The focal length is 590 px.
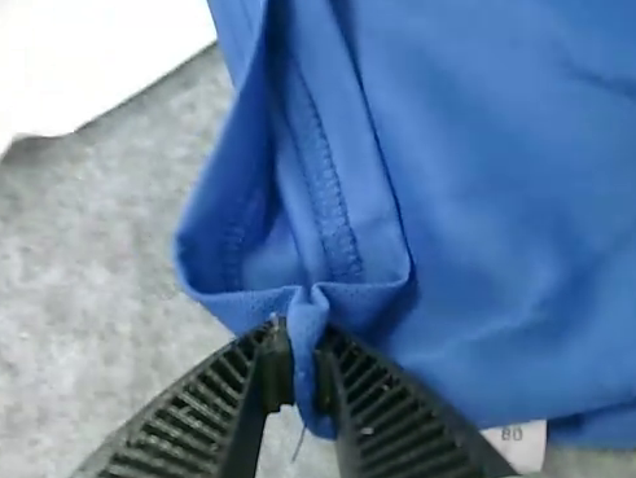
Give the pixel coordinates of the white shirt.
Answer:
[47, 30]

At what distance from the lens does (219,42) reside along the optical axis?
0.462ft

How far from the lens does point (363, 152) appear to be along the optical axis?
132 mm

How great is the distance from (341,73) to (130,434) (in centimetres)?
8.6

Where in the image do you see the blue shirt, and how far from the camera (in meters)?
[499,145], 0.130 meters

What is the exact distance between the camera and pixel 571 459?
13.2cm

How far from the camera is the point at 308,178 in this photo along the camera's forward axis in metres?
0.134

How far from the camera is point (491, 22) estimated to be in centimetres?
13.2

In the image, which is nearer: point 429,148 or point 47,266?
point 429,148

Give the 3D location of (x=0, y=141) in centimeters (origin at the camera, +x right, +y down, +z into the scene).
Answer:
(-7.6, -2.3, 14.3)

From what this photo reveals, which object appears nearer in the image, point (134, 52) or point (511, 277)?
point (511, 277)

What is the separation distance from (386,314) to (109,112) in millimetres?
87

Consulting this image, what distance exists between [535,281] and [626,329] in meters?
0.020

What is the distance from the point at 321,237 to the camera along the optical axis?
0.132 meters

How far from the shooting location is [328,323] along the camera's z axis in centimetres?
12.1

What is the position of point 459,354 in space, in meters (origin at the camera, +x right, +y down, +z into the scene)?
(0.030, 0.024, 0.124)

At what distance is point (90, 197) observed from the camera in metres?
0.152
